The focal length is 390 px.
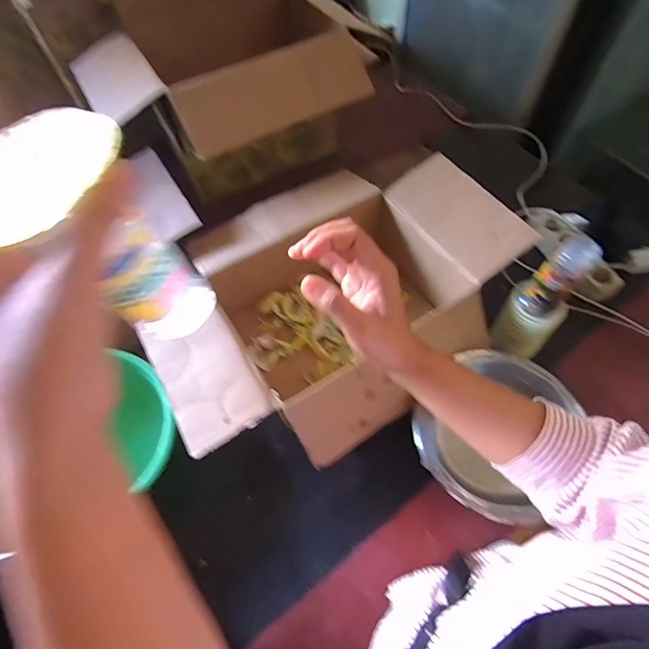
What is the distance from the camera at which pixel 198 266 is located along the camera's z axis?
615 millimetres

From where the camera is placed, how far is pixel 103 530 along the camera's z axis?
0.15 m

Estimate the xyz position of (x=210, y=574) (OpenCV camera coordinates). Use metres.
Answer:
(-0.149, 0.326, 0.514)

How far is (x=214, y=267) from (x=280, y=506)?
0.37 metres

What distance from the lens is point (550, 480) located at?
0.30m

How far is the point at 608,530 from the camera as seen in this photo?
0.917ft

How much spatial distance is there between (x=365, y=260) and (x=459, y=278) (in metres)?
0.37

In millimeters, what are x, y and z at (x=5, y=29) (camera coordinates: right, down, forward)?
(-721, -667, 890)

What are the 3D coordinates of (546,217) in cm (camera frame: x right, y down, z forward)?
(43.1, -20.8, 76.3)

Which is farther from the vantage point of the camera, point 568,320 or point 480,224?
point 568,320

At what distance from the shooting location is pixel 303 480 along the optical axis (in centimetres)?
56.5

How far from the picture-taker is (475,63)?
1.14 metres

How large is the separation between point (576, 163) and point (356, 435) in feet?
3.68

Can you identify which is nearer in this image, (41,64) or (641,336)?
(641,336)

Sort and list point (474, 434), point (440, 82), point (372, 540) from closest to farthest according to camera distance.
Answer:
point (474, 434) < point (372, 540) < point (440, 82)

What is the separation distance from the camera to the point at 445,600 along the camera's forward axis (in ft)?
1.18

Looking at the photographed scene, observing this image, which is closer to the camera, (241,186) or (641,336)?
(641,336)

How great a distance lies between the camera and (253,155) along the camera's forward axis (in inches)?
33.38

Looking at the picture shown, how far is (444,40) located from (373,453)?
121.0 centimetres

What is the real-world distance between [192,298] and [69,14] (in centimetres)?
81.4

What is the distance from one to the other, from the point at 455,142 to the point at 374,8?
1148 millimetres

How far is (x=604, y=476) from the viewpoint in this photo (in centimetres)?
27.7

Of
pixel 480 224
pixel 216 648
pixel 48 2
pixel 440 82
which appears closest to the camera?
pixel 216 648
